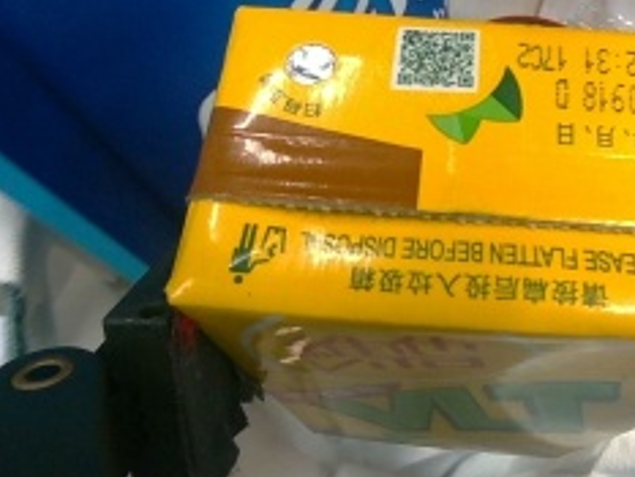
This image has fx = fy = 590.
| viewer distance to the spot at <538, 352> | 0.066 m |
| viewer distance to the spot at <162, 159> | 0.129 m |
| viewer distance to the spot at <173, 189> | 0.136 m |
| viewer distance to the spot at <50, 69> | 0.105 m |
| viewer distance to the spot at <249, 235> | 0.069 m |
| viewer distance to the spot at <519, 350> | 0.065 m |
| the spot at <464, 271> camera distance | 0.064 m |
